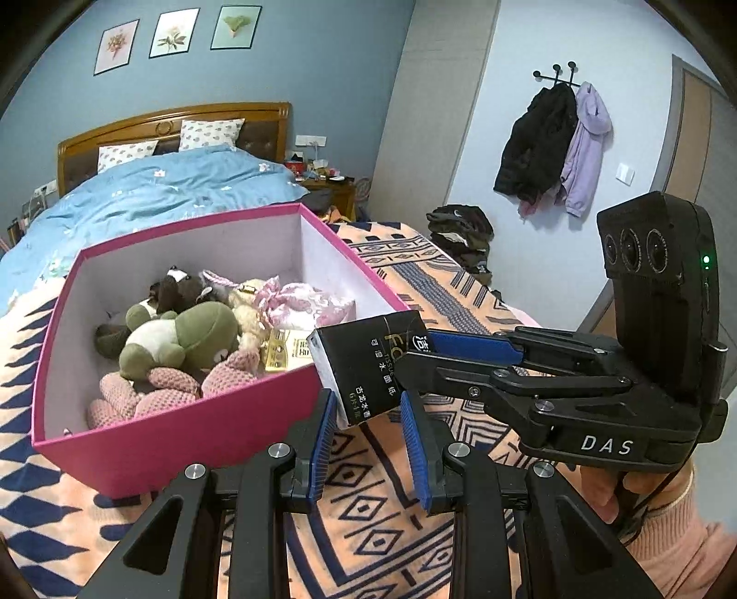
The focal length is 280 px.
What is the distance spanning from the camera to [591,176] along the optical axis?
0.875 metres

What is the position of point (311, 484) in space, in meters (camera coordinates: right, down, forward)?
(-0.017, 0.044, 0.070)

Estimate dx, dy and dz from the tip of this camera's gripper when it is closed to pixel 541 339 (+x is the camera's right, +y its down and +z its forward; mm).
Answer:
(99, -27, 13)

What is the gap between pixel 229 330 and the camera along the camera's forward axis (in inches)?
9.38

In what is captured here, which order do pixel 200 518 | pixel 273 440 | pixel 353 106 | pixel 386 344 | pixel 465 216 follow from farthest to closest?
pixel 353 106 → pixel 465 216 → pixel 273 440 → pixel 386 344 → pixel 200 518

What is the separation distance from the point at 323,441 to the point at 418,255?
1.595 ft

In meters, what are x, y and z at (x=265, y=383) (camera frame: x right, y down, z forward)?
(-0.057, 0.031, 0.144)

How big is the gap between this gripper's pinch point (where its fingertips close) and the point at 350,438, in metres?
0.129

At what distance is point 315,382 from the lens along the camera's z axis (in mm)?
172

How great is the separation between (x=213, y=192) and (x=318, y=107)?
128.2 centimetres

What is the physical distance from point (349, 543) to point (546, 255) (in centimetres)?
154.5

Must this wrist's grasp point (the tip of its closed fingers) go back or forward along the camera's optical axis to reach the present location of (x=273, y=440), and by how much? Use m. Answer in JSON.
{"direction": "forward", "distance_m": 0.065}

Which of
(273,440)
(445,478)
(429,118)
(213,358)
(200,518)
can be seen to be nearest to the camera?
(200,518)

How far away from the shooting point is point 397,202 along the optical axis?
2.126 metres

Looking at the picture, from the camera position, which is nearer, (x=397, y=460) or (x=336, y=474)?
(x=336, y=474)

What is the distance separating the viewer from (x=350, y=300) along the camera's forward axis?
0.277 metres

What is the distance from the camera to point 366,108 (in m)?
1.807

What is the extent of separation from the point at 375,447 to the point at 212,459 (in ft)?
0.457

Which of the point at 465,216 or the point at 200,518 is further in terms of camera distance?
the point at 465,216

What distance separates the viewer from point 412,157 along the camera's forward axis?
6.044ft

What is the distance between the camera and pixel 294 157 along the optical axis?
1.852 metres

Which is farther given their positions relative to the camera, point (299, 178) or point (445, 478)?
point (299, 178)

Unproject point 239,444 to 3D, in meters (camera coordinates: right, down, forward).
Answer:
(-0.091, 0.084, 0.171)

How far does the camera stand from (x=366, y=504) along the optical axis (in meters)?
0.196

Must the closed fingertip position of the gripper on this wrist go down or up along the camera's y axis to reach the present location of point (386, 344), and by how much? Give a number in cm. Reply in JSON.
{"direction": "up", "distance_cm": 2.5}

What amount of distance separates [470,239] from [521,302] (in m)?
0.470

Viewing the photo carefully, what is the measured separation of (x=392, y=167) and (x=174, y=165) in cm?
162.7
